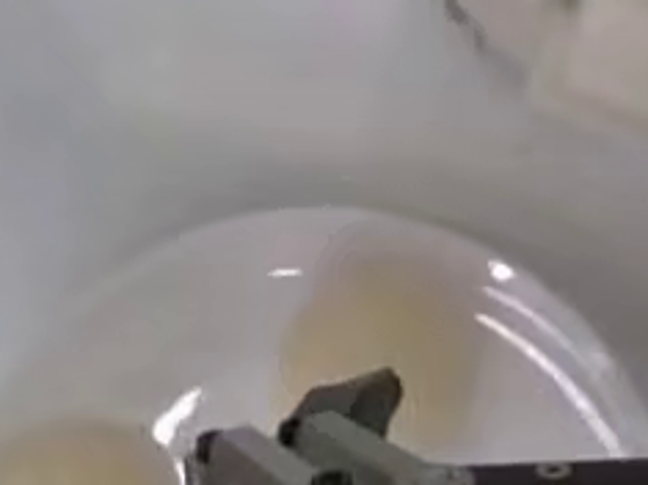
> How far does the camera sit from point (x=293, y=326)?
16.4 inches
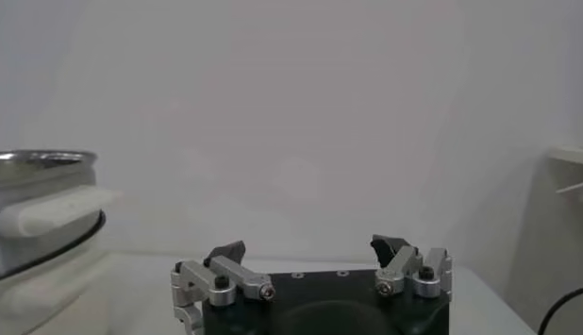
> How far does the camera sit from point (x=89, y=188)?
11.5 inches
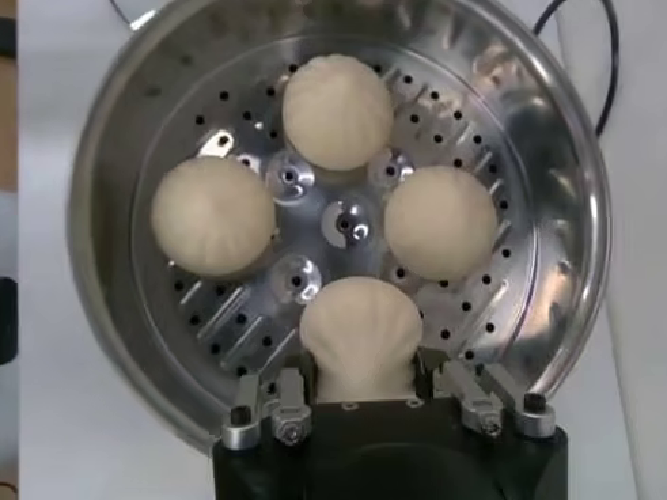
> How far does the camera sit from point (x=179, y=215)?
10.1 inches
